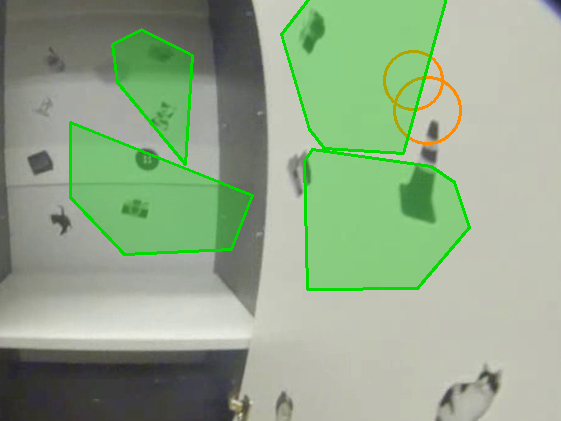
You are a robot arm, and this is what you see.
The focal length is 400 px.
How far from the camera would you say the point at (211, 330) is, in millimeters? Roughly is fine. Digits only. 394
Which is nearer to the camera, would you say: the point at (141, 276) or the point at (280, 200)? point at (280, 200)
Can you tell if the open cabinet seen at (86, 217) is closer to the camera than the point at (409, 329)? Nope
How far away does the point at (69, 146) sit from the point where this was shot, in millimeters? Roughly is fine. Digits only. 559
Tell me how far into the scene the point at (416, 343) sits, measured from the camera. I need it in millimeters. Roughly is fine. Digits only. 190
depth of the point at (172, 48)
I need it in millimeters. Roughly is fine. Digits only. 618
